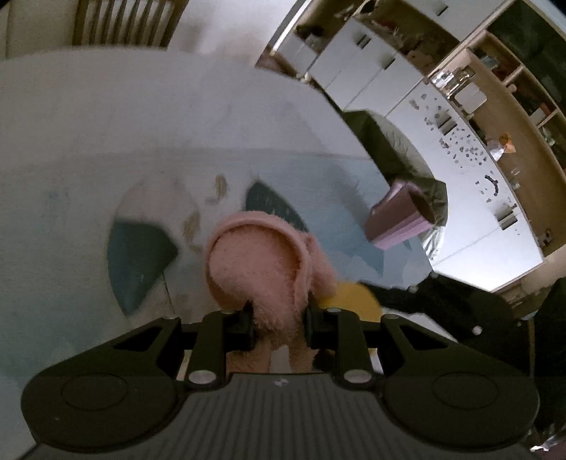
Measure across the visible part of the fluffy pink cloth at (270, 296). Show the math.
Actual size ≈ 6.7 cm
Endpoints: (270, 214), (271, 351)
Apparent size = √((271 - 270)² + (351 - 214)²) = 137 px
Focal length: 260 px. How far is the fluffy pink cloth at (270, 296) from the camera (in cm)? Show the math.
Distance from the camera = focal length · actual size / apparent size = 260 · 6.7 / 137 = 12.7 cm
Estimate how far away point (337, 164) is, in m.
0.475
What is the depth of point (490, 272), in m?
1.502
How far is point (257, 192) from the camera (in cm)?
32.9
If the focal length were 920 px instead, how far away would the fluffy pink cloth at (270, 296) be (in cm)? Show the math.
Distance from the camera = focal length · actual size / apparent size = 920 · 6.7 / 137 = 45.0 cm
